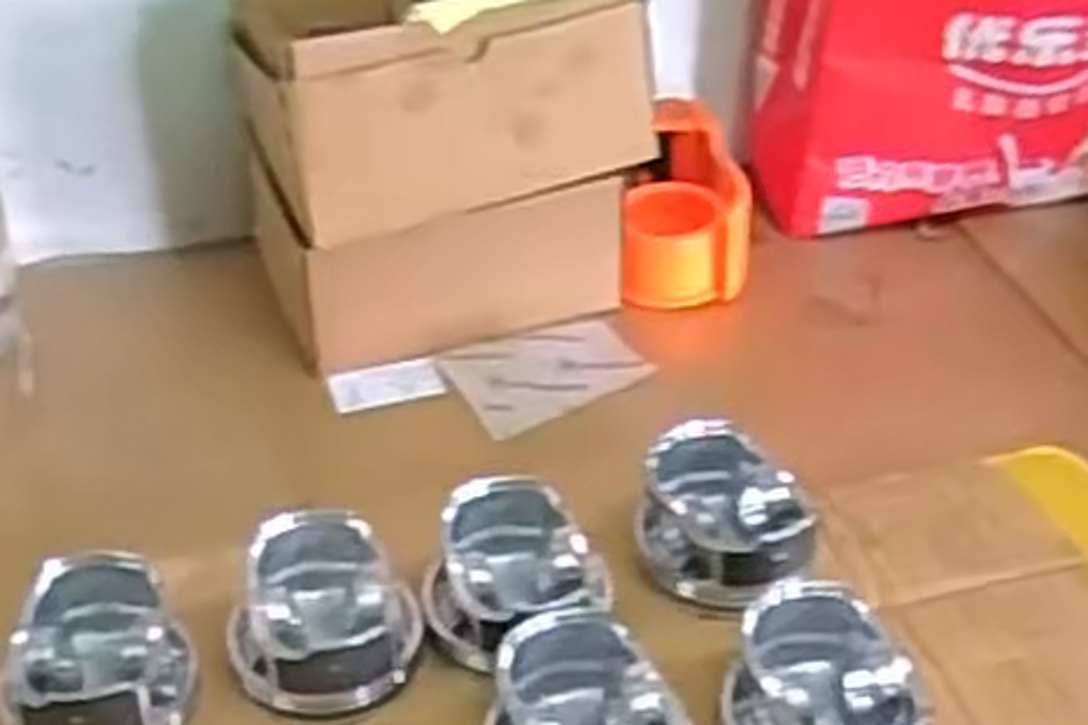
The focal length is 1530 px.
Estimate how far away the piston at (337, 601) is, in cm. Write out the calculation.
Edge pixels: (325, 508), (325, 719)
True size: about 9.3 cm
Size in the image = 719 - 508 = 211 px
Distance from the camera = focal length * true size / size in the image = 1530 * 9.3 / 211 = 67.4 cm
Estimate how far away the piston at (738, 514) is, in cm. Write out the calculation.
Edge pixels: (727, 420), (727, 611)
True size: about 9.0 cm
Size in the image = 611 - 420 = 191 px
Distance from the camera = focal length * true size / size in the image = 1530 * 9.0 / 191 = 72.1 cm
